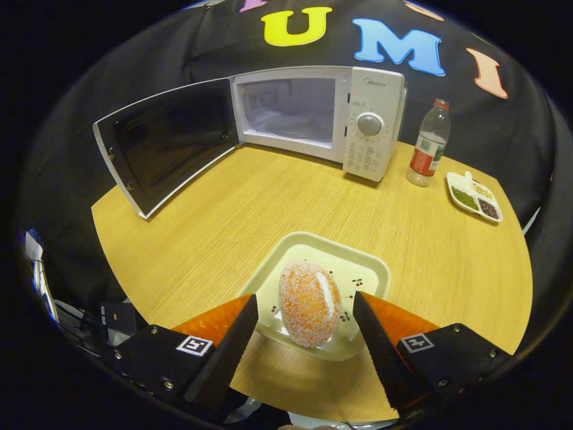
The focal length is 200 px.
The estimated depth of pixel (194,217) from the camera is 31 centimeters.
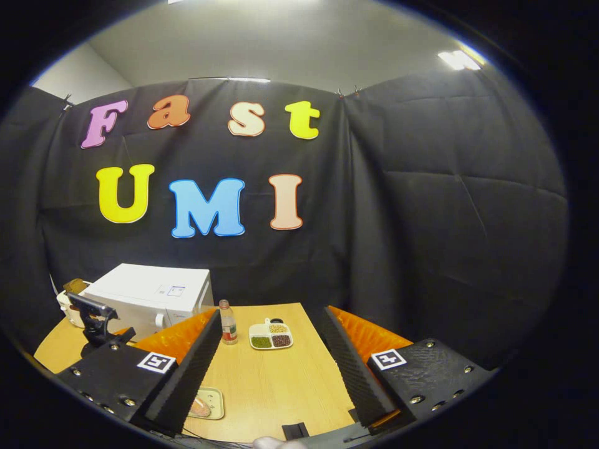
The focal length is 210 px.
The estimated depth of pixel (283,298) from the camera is 100 centimeters.
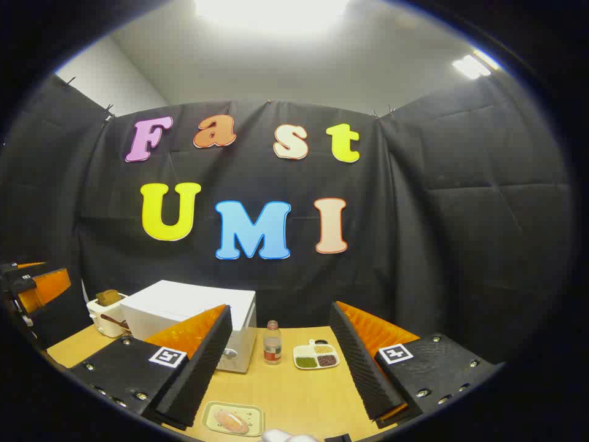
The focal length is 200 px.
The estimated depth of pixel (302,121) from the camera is 95 centimeters.
